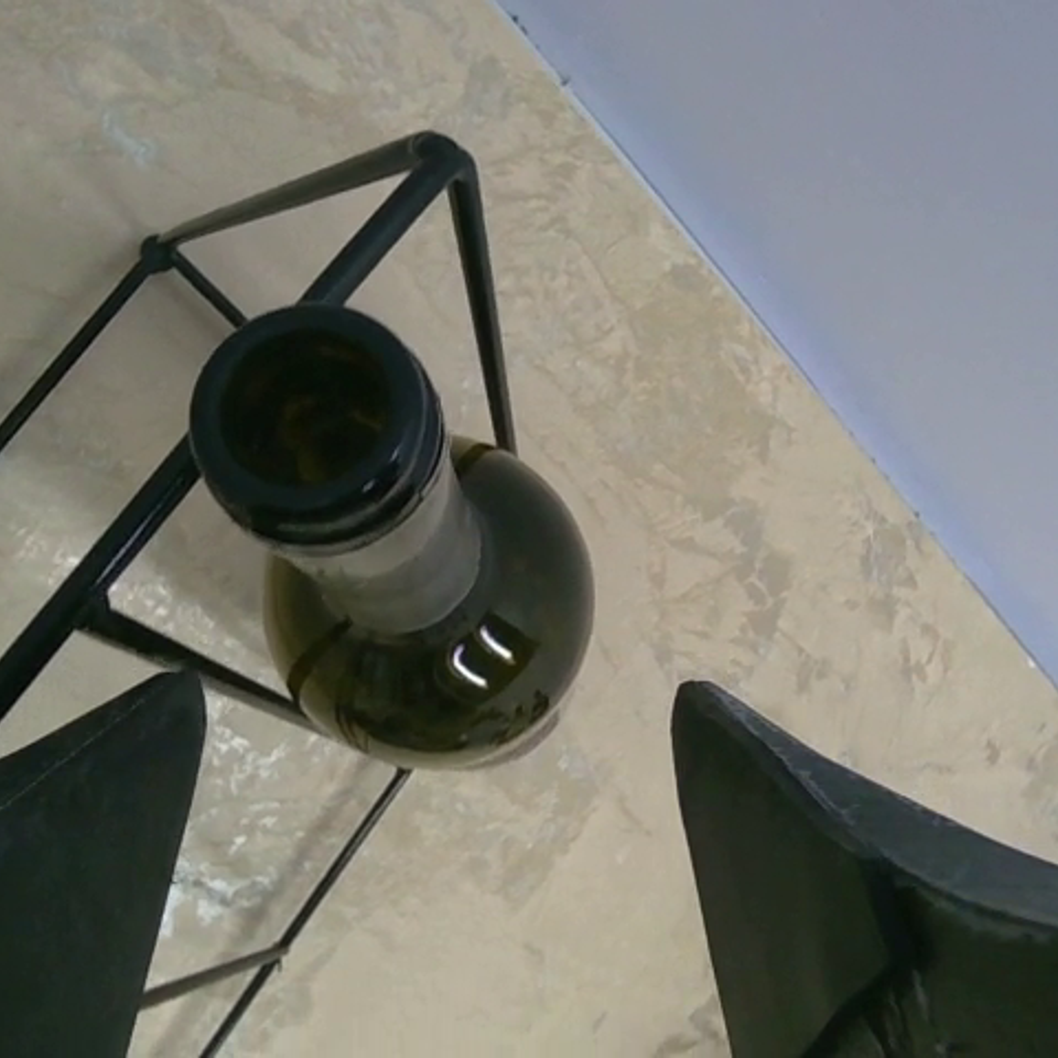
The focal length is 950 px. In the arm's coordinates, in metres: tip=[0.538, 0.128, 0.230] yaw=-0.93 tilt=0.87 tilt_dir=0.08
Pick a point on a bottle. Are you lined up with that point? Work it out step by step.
Bottle: pixel (397, 688)
Spot straight below the gripper: (355, 647)
Error right in the picture ≈ 0.008 m
Error up in the picture ≈ -0.010 m
Picture right, in the arm's axes = (cos(yaw), sin(yaw)) = (cos(-0.93), sin(-0.93)) = (0.598, -0.802)
Picture up, in the arm's axes = (-sin(yaw), cos(yaw)) = (0.802, 0.598)
Move = error right × picture right + error up × picture up = 0.008 × (0.598, -0.802) + (-0.010) × (0.802, 0.598) = (-0.003, -0.012) m
New position = tip + move = (0.538, 0.128) + (-0.003, -0.012) = (0.535, 0.116) m
Distance to move = √((-0.003)² + (-0.012)²) = 0.012 m
Lined up (within 0.02 m)? 0.012 < 0.02, so yes
